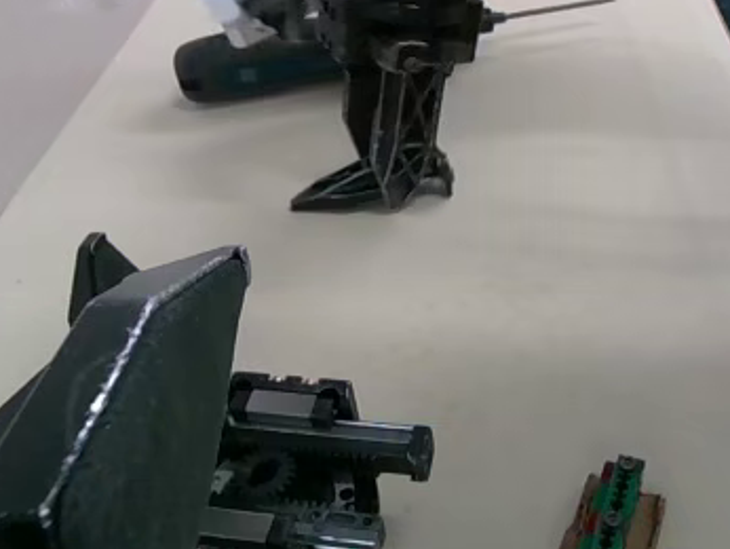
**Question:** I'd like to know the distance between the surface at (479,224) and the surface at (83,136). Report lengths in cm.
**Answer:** 23.7 centimetres.

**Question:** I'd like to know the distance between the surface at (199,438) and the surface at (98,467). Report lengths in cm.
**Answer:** 2.3 centimetres.

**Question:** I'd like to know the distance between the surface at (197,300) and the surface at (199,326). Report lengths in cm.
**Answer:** 0.3 centimetres.

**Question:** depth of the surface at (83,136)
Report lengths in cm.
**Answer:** 47.7 centimetres.

